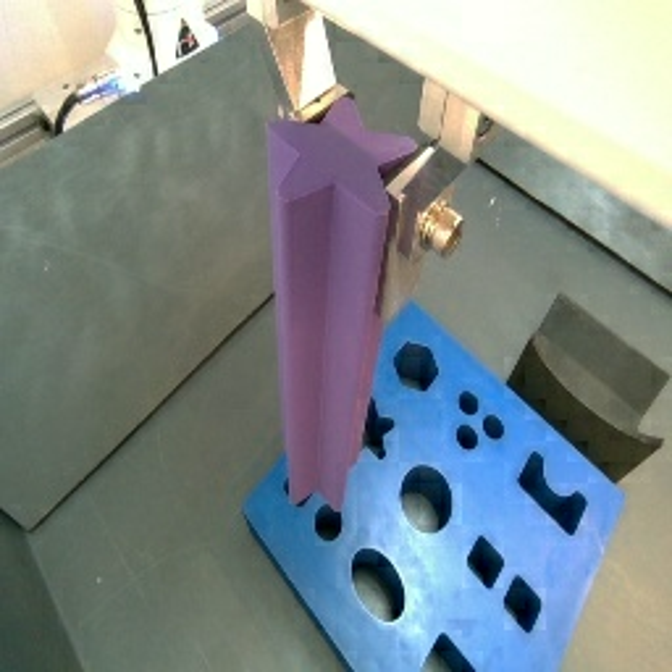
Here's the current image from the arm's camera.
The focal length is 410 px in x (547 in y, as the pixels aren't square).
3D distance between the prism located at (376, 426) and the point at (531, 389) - 163 mm.
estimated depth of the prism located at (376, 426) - 385 mm.
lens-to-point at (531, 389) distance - 411 mm.
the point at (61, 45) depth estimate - 589 mm.
